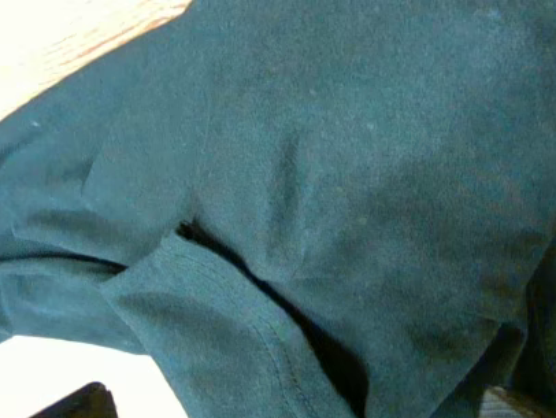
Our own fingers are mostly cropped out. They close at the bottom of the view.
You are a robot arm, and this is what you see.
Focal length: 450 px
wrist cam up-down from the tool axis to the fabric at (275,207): 14 mm up
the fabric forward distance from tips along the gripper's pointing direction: 87 mm
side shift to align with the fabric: 9 mm to the left
